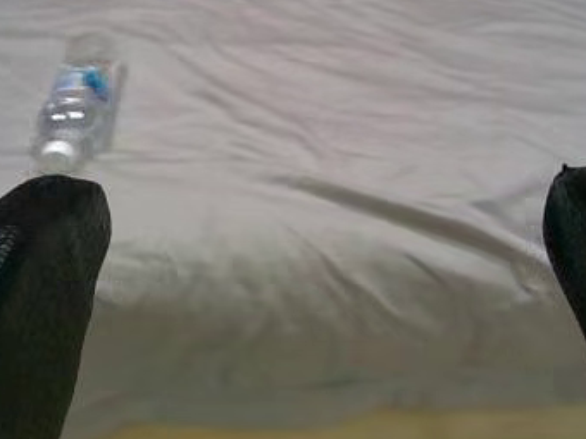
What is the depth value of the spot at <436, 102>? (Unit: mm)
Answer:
666 mm
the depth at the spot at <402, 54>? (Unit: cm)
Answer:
74.6 cm
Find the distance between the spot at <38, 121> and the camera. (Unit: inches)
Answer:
24.0 in
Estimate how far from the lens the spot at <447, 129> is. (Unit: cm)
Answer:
62.9 cm
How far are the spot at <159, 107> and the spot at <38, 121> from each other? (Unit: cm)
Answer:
10.8 cm
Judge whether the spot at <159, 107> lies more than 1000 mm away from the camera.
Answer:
no
